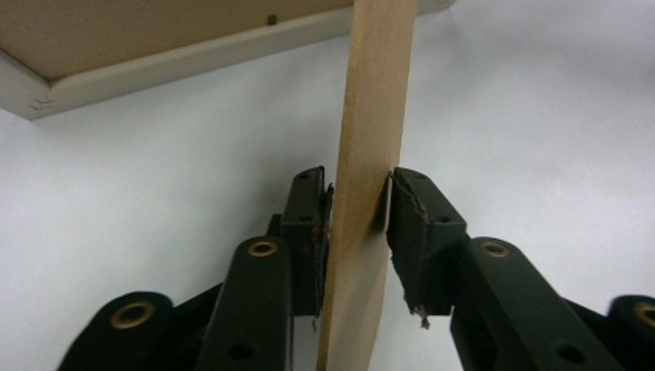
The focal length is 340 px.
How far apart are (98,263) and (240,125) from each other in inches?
3.44

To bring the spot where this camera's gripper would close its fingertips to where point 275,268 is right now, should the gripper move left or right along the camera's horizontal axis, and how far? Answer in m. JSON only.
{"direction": "left", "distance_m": 0.020}

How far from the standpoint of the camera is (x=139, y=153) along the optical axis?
162 mm

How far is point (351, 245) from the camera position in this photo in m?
0.078

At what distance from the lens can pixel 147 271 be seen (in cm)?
13.8

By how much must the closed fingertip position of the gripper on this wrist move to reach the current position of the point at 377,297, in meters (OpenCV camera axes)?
(0.007, 0.029, -0.004)

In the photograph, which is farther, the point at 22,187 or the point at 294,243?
the point at 22,187

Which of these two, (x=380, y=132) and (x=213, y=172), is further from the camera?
(x=213, y=172)

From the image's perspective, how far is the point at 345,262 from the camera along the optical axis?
7.5 centimetres

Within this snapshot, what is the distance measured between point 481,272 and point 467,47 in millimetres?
181

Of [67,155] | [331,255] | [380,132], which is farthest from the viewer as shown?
[67,155]

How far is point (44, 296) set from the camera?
13.2 cm

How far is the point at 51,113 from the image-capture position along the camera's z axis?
6.57 inches

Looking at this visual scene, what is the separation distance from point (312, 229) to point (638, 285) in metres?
0.156

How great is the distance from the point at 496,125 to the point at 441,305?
131 millimetres

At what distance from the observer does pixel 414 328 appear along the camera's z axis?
131 millimetres

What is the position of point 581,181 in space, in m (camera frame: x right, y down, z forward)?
(0.125, -0.002, 0.164)

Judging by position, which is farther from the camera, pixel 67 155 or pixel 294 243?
pixel 67 155

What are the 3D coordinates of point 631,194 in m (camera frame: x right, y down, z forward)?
(0.148, 0.004, 0.162)

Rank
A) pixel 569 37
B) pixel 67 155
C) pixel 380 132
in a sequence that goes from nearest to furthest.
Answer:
pixel 380 132 < pixel 67 155 < pixel 569 37

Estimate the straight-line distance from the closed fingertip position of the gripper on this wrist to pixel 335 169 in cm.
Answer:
5.1

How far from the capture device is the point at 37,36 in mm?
131

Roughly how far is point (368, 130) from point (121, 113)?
14.8 centimetres

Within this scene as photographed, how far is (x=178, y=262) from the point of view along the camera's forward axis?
140mm

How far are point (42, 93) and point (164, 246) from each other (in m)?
0.093

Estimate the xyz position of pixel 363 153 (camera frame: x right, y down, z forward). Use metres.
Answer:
(0.009, -0.008, 0.081)

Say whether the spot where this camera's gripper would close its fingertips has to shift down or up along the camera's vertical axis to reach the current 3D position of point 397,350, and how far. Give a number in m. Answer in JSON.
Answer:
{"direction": "down", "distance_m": 0.055}
